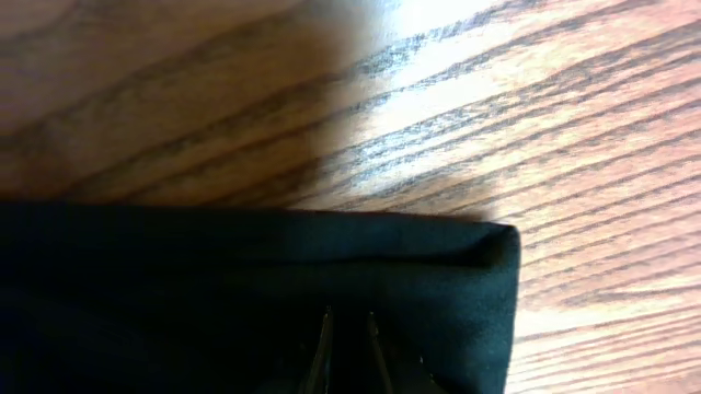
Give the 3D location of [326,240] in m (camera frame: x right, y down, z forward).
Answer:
(-0.007, 0.011, 0.095)

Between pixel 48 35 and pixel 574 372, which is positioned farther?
pixel 574 372

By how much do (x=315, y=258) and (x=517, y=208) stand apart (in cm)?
5.8

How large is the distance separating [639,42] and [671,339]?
11.9 centimetres

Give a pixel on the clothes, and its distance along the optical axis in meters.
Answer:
(198, 286), 0.096 meters

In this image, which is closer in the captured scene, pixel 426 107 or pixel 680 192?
pixel 426 107

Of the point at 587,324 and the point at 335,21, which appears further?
the point at 587,324

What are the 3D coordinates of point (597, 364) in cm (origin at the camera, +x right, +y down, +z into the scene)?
(9.5, 6.5, 13.7)

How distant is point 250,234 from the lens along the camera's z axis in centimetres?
9.2

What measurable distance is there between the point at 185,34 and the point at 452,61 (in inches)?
2.26

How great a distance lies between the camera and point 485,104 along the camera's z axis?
0.086 m

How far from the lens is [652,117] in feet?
0.308

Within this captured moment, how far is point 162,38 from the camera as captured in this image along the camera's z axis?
0.233 feet

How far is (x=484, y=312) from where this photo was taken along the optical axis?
107 mm

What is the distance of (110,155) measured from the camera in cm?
7.9

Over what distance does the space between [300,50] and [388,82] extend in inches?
0.81

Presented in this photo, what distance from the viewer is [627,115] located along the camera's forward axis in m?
0.093

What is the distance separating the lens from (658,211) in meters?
0.108
